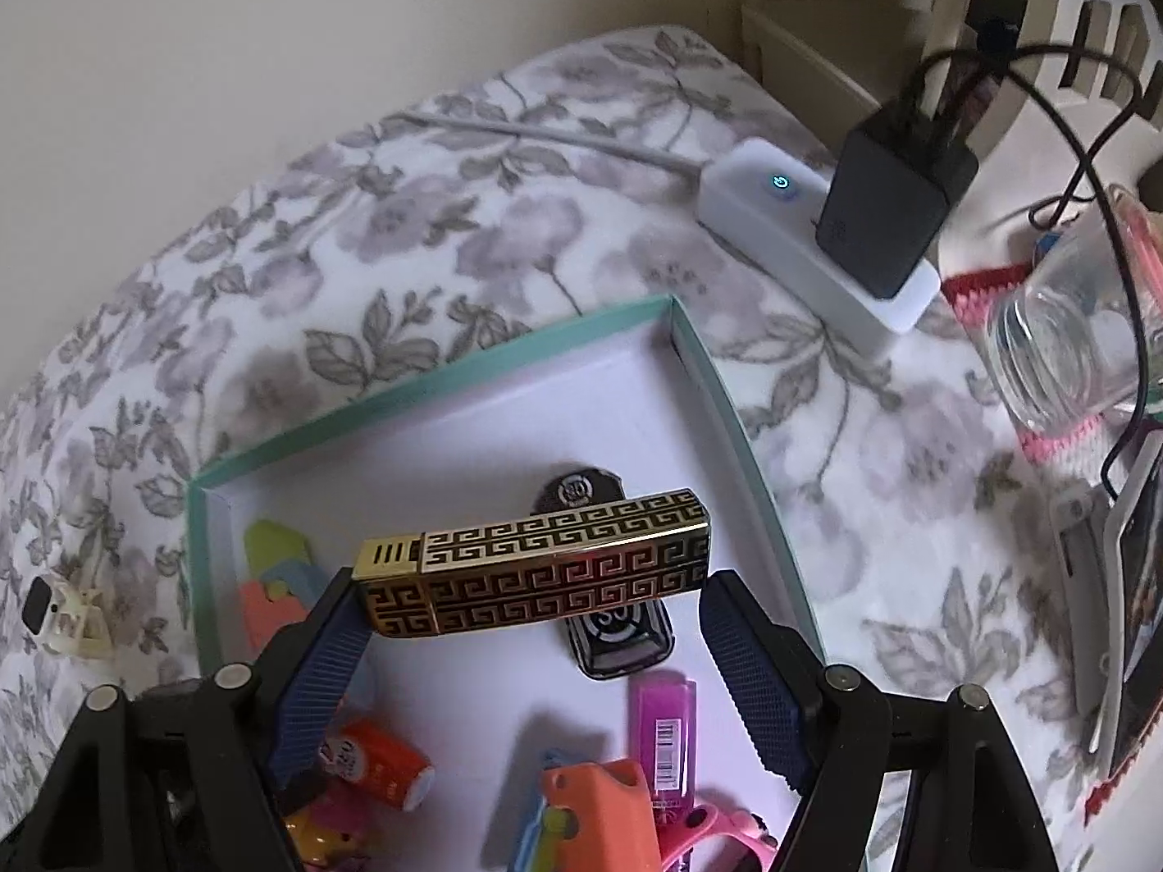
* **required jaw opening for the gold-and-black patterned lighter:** 24 mm
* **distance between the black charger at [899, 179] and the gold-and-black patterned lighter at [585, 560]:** 147 mm
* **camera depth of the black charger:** 110 mm
